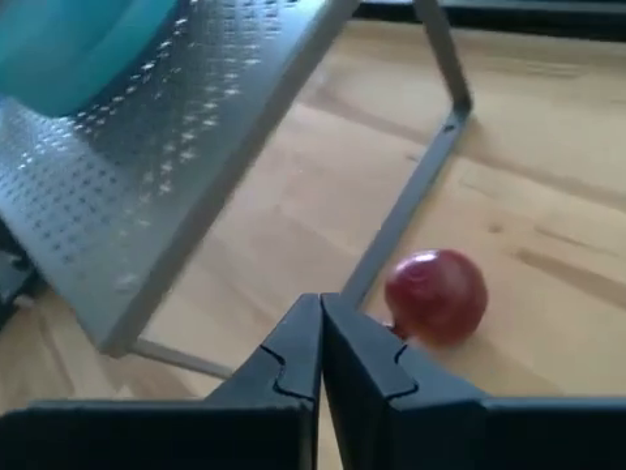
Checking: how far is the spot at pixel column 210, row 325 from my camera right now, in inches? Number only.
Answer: 12.0
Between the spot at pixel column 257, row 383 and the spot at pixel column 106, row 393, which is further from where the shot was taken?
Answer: spot at pixel column 106, row 393
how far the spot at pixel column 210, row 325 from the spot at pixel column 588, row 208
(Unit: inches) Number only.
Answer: 9.6
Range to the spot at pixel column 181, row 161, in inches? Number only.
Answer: 6.6
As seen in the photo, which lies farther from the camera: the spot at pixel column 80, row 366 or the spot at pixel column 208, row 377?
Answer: spot at pixel column 80, row 366
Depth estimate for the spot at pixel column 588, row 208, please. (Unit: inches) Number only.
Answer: 8.7
